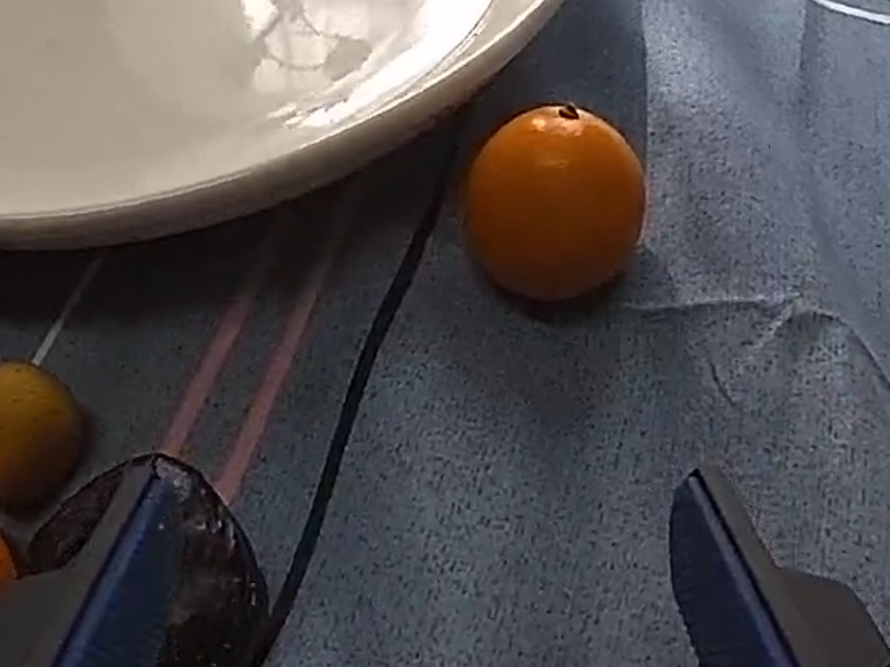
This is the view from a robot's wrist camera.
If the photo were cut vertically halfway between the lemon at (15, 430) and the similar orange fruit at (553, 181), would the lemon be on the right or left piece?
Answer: Left
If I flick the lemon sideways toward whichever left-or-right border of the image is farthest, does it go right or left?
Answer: Right
